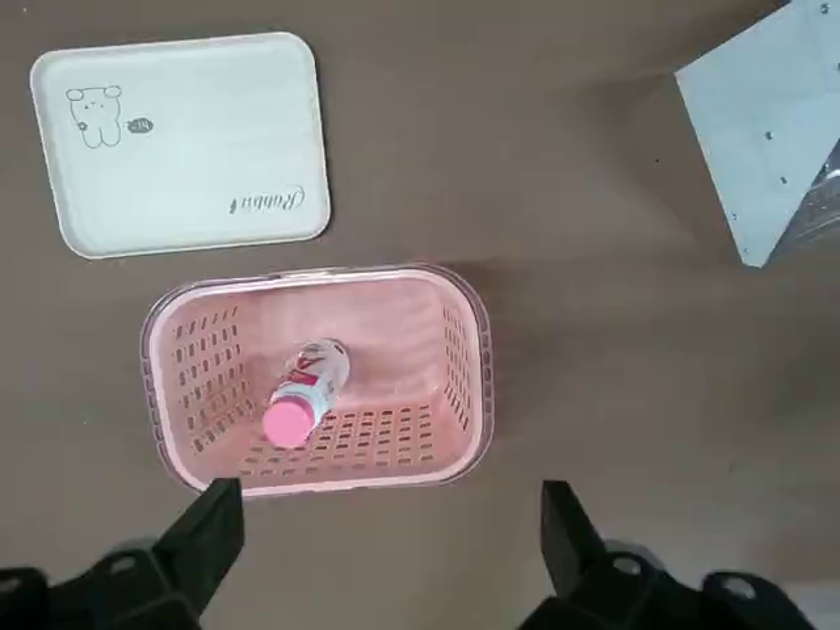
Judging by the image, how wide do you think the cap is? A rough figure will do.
Just about 4 centimeters.

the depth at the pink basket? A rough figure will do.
Roughly 56 centimeters.

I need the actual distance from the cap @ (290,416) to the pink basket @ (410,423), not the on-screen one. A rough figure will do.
Roughly 18 centimeters in a straight line.

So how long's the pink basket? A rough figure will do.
30 centimeters, roughly.

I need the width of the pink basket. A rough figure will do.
Roughly 20 centimeters.

